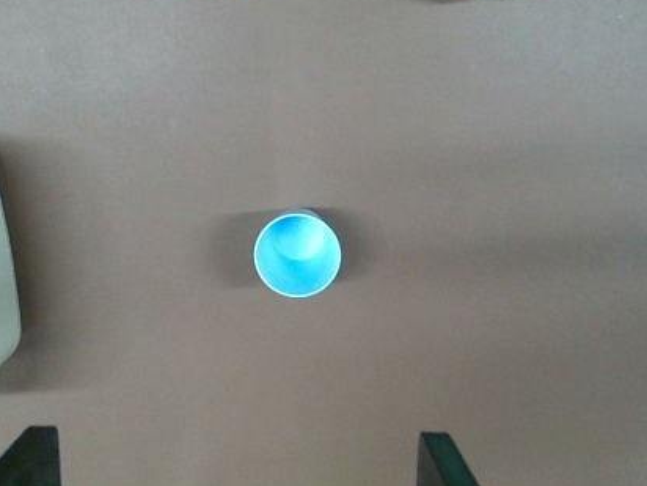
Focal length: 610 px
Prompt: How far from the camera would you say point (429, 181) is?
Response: Roughly 61.9 cm from the viewpoint.

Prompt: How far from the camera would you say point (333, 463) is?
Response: Roughly 69.2 cm from the viewpoint.

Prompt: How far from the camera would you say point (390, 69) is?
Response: Roughly 59.0 cm from the viewpoint.

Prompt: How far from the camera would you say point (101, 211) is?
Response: Roughly 60.6 cm from the viewpoint.

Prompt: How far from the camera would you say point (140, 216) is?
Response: Roughly 60.9 cm from the viewpoint.

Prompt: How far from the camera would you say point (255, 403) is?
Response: Roughly 66.8 cm from the viewpoint.

